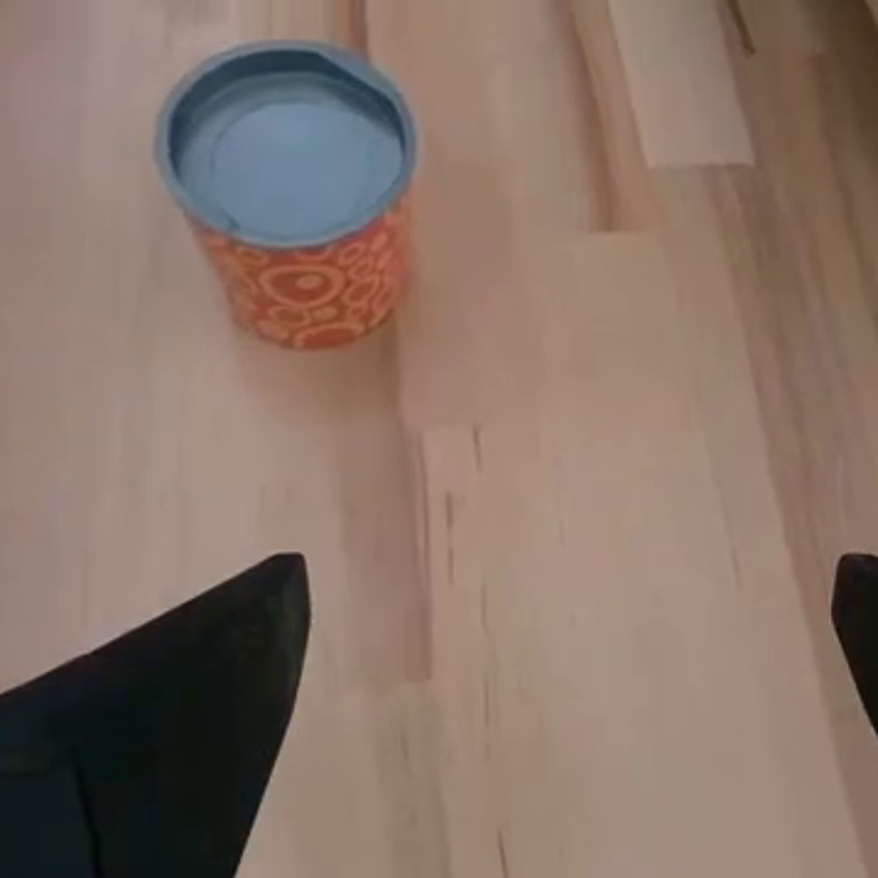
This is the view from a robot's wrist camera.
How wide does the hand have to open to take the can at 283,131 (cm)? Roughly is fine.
6 cm

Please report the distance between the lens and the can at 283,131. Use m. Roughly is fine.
0.21 m

